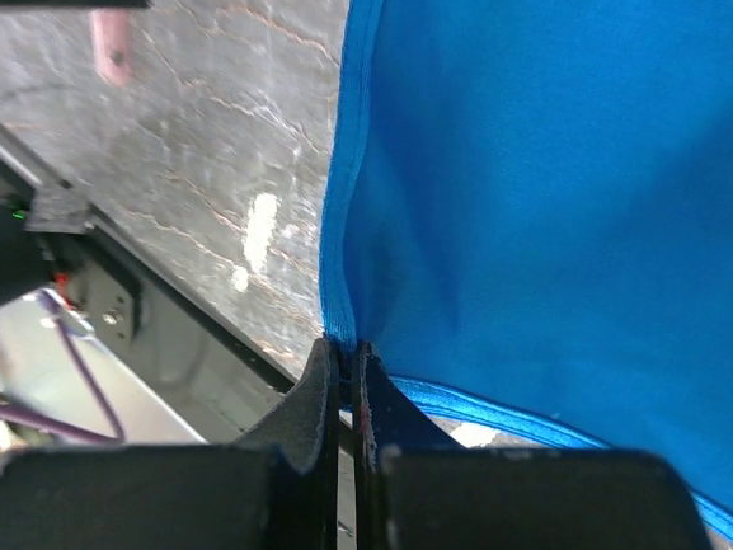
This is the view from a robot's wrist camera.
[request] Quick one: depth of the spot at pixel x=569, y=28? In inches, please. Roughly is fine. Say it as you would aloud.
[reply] five inches
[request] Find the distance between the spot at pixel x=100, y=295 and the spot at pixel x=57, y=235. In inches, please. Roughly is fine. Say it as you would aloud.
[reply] two inches
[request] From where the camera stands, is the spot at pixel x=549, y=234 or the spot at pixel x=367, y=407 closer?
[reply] the spot at pixel x=367, y=407
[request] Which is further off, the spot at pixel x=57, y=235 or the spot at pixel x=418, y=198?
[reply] the spot at pixel x=57, y=235
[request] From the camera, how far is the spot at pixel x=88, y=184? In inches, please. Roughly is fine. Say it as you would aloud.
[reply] eleven inches
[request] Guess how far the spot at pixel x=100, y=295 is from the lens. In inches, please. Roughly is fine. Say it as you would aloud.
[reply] thirteen inches
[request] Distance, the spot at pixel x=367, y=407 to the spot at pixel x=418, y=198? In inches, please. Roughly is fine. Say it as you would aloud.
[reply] three inches
